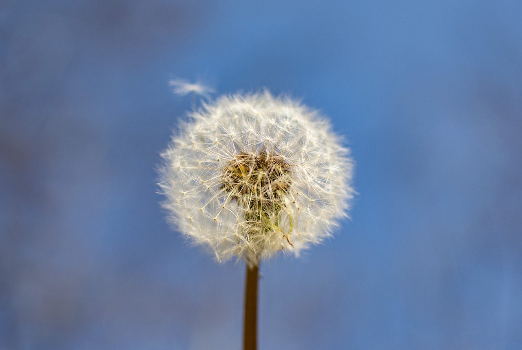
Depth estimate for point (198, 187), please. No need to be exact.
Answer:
It's 12 cm away.
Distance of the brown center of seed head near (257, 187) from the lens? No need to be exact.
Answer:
Depth: 11 cm.
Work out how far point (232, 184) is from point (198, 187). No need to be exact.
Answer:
They're about 1 cm apart.
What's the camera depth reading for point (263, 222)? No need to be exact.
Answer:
About 11 cm.
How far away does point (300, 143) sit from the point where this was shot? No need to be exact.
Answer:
Its depth is about 12 cm.
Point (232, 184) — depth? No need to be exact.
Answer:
It's 11 cm away.
